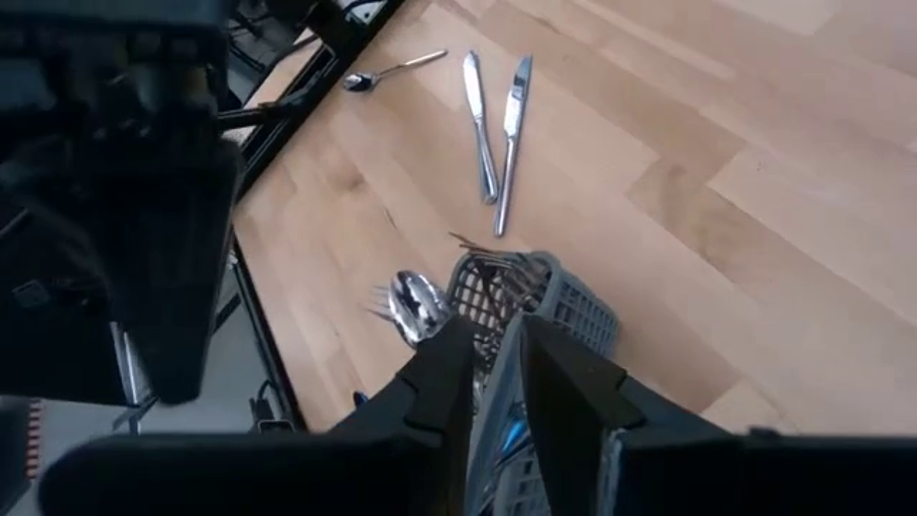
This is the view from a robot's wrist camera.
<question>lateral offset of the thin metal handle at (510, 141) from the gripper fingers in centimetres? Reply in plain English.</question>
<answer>4.8 cm right to line up with the thin metal handle at (510, 141).</answer>
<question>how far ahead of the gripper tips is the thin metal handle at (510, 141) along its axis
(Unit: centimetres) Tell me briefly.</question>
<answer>Around 41.8 cm to go.</answer>
